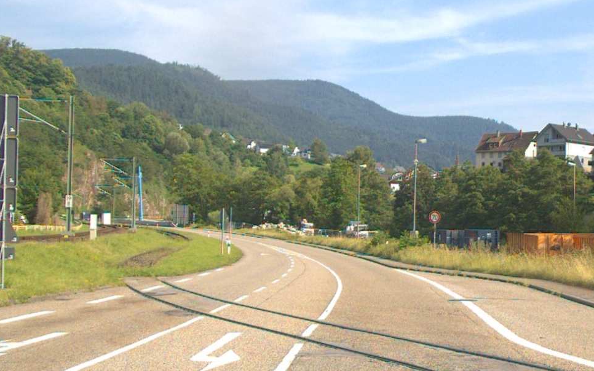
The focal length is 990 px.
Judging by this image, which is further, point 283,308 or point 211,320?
point 283,308

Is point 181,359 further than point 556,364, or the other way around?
point 181,359

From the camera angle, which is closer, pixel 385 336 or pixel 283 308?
pixel 385 336

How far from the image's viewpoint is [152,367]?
1157 cm

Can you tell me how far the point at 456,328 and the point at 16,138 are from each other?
14566 mm

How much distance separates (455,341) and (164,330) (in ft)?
16.6

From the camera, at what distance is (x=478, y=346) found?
1362 cm

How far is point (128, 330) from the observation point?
16.7 m

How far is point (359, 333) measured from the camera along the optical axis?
1542cm

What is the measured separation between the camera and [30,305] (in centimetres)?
2343

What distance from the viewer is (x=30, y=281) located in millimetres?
28396

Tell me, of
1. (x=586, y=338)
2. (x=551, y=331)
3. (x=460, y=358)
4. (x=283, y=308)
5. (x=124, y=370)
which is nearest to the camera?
(x=124, y=370)

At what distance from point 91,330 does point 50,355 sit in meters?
3.67

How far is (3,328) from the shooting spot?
17.1m

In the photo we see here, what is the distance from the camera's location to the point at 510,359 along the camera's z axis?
476 inches

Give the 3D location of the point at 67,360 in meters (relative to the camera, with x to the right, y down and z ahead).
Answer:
(-2.74, 2.03, 12.30)

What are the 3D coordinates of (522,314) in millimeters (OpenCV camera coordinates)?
(4531, 2486, 19581)

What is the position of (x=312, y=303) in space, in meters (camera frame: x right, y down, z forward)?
(0.35, 2.64, 23.41)

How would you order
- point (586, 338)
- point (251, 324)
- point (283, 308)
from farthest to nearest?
point (283, 308) > point (251, 324) > point (586, 338)

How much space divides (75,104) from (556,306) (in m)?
39.0

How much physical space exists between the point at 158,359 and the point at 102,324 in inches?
235

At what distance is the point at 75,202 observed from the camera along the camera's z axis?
5576cm

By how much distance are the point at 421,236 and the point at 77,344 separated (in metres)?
50.5
